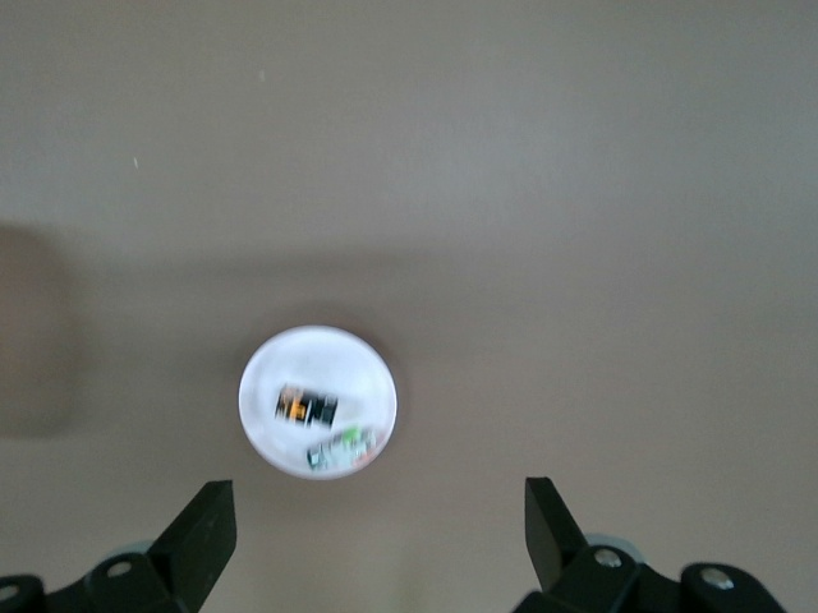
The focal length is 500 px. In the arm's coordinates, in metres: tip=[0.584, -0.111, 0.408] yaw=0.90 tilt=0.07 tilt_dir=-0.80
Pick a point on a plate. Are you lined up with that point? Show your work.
Plate: at (261, 370)
Going straight down, the gripper lands at: (402, 294)
Error right in the picture ≈ -0.167 m
Error up in the picture ≈ -0.088 m
Picture right, in the arm's axes = (cos(yaw), sin(yaw)) = (cos(0.90), sin(0.90)) = (0.622, 0.783)
Picture up, in the arm's axes = (-sin(yaw), cos(yaw)) = (-0.783, 0.622)
Move = error right · picture right + error up · picture up = -0.167 · (0.622, 0.783) + (-0.088) · (-0.783, 0.622) = (-0.035, -0.185) m
New position = tip + move = (0.584, -0.111) + (-0.035, -0.185) = (0.549, -0.296) m
Distance to move = √((-0.035)² + (-0.185)²) = 0.188 m
Lined up (within 0.02 m)? 0.188 ≥ 0.02, so no
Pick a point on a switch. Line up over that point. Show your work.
Switch: at (304, 405)
Going straight down, the gripper lands at: (402, 294)
Error right in the picture ≈ -0.112 m
Error up in the picture ≈ -0.122 m
Picture right, in the arm's axes = (cos(yaw), sin(yaw)) = (cos(0.90), sin(0.90)) = (0.622, 0.783)
Picture up, in the arm's axes = (-sin(yaw), cos(yaw)) = (-0.783, 0.622)
Move = error right · picture right + error up · picture up = -0.112 · (0.622, 0.783) + (-0.122) · (-0.783, 0.622) = (0.026, -0.164) m
New position = tip + move = (0.584, -0.111) + (0.026, -0.164) = (0.610, -0.275) m
Distance to move = √(0.026² + (-0.164)²) = 0.166 m
Already lined up (within 0.02 m)? 0.166 ≥ 0.02, so no
